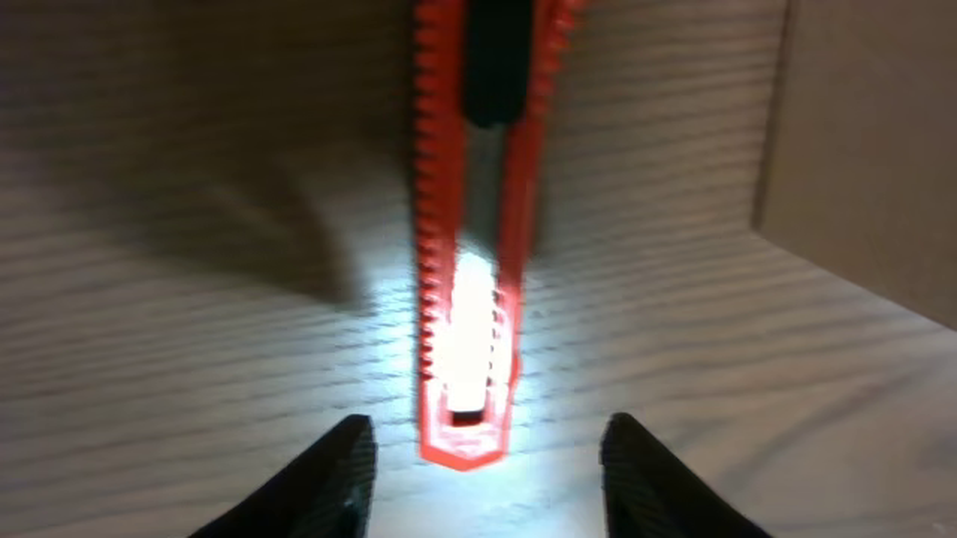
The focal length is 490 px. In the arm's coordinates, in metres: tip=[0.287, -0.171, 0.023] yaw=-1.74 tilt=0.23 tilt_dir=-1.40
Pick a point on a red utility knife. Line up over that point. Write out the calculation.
Red utility knife: at (489, 42)
Going straight down, the gripper lands at: (453, 363)
Gap right in the picture: about 0.006 m
Gap up in the picture: about 0.072 m
Picture right, in the arm's axes = (cos(yaw), sin(yaw)) = (cos(-1.74), sin(-1.74)) = (-0.168, -0.986)
Picture up, in the arm's axes = (-sin(yaw), cos(yaw)) = (0.986, -0.168)
Move = gap right * picture right + gap up * picture up = 0.006 * (-0.168, -0.986) + 0.072 * (0.986, -0.168) = (0.070, -0.018) m
New position = tip + move = (0.287, -0.171) + (0.070, -0.018) = (0.357, -0.189) m
Length of the move = sqrt(0.070^2 + (-0.018)^2) = 0.072 m
Lined up to begin with (within 0.02 m)? 0.072 >= 0.02, so no
